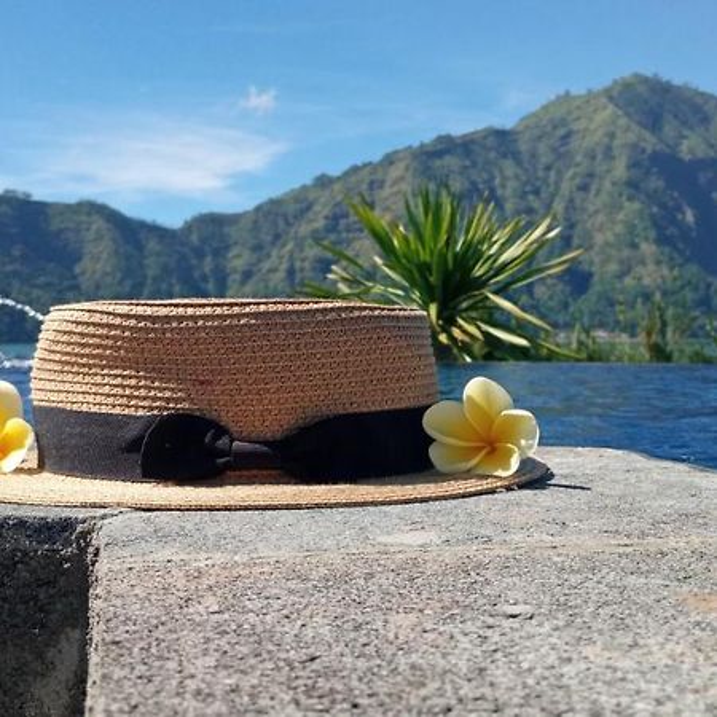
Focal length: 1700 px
depth of the hat crown (cm): 83.7
the black fabric bow distance to camera (cm): 83.4
closer: the point at (305, 474) or the point at (274, 585): point at (274, 585)
direct distance the hat crown located at (236, 360)–the black fabric bow located at (290, 451) (cm): 5.2
the plumeria blossom located at (480, 432) z-depth (cm): 86.4
the flower petal located at (450, 424) observed depth (cm): 86.5
depth to the point at (53, 356) (cm): 87.9
sensor-to-point at (204, 372) distance (cm): 83.7
